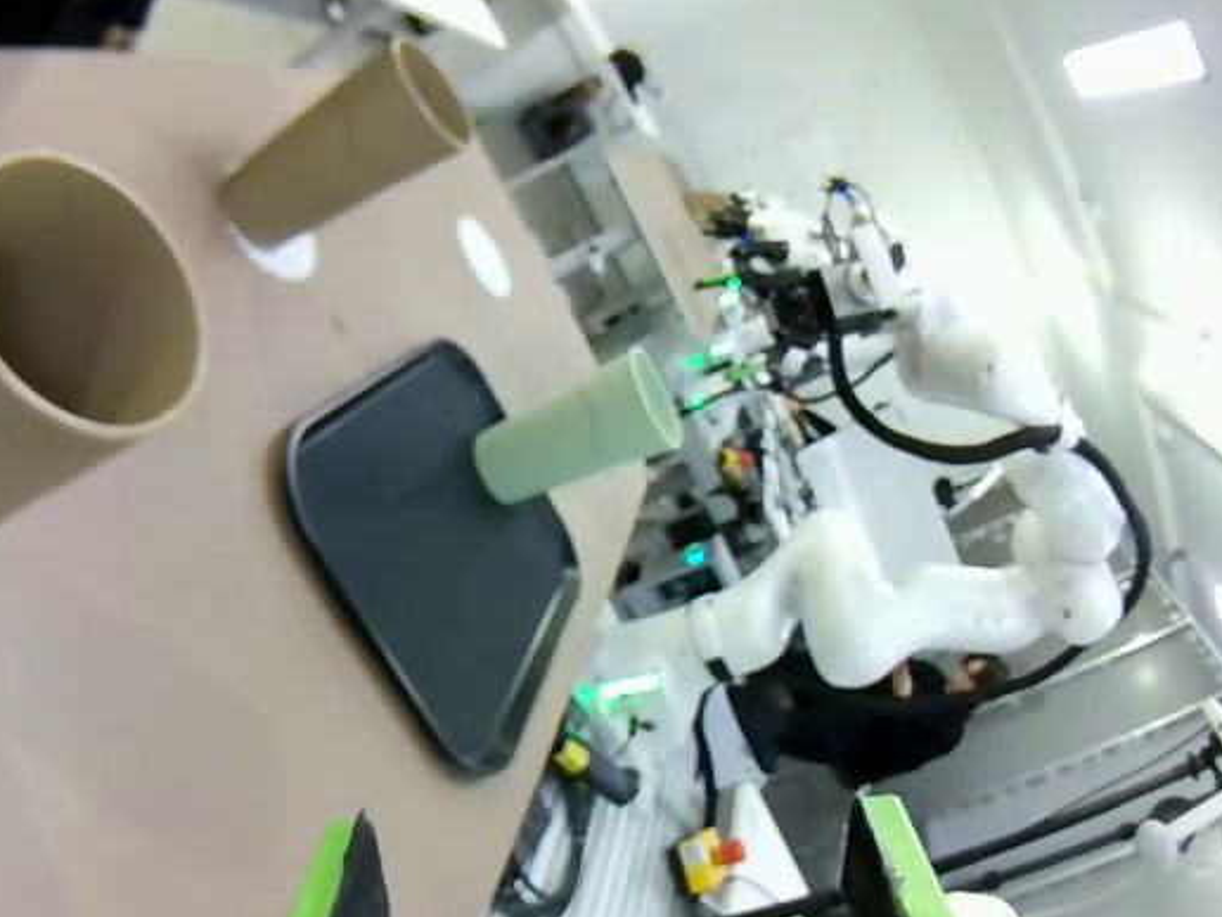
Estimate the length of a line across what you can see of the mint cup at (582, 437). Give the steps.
Physical span: about 17.1 cm
Edge pixels: (489, 488), (666, 392)
Span in pixels = sqrt((666 - 489)^2 + (488 - 392)^2) = 201 px
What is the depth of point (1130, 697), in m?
3.317
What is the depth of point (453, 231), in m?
0.880
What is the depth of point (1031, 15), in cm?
302.7
